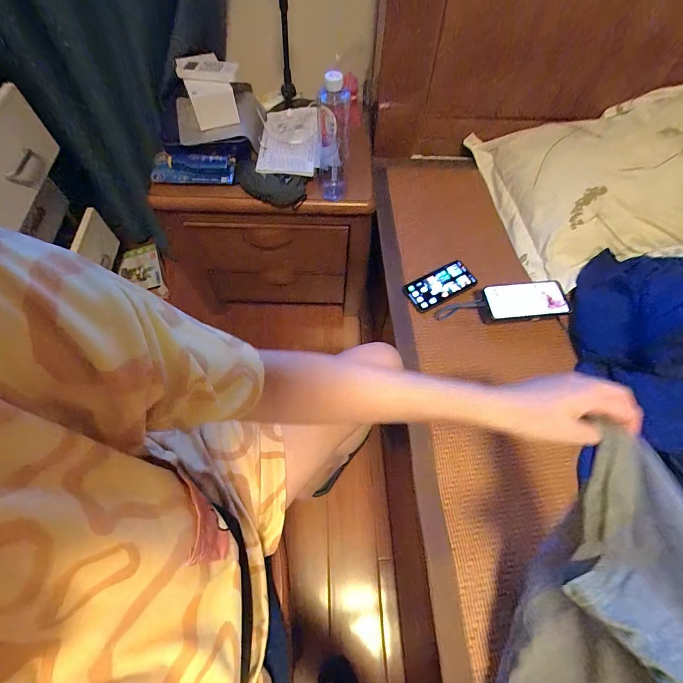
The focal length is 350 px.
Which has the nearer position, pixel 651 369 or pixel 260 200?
pixel 651 369

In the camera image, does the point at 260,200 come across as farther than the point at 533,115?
No

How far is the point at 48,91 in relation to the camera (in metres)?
0.731

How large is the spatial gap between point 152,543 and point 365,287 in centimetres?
95.5

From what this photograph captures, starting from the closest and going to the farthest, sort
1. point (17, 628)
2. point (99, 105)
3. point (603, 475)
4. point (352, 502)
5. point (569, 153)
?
point (17, 628) < point (603, 475) < point (99, 105) < point (569, 153) < point (352, 502)

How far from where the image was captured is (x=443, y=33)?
72.8 cm

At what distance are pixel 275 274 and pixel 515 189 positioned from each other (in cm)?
66.0

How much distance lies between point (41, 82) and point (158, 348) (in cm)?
94.3

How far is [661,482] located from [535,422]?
105mm

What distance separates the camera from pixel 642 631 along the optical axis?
0.273m

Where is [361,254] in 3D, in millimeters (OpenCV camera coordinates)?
(55, -244, 979)

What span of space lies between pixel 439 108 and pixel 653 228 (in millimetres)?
568

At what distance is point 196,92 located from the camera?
0.759 m

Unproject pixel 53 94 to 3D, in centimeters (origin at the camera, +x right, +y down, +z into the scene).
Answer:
(-60.7, -52.1, 73.6)

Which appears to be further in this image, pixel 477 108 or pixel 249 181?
pixel 477 108

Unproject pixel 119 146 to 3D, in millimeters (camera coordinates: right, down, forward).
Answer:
(-479, -420, 755)

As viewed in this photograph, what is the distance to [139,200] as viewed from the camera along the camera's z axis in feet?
2.730

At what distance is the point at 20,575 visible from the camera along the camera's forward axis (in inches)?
6.65

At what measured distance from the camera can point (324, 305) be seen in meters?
1.209

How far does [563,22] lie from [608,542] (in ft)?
3.100

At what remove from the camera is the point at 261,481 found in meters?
0.461

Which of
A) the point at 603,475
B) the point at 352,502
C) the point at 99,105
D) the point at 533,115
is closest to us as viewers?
the point at 603,475

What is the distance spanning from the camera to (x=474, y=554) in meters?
0.514
